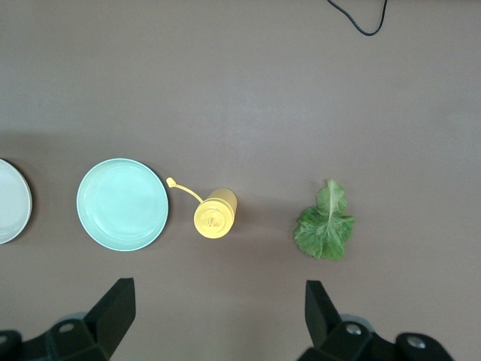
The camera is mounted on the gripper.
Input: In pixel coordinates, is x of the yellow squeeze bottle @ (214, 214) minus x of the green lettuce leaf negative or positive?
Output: negative
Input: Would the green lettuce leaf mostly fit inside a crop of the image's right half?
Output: yes
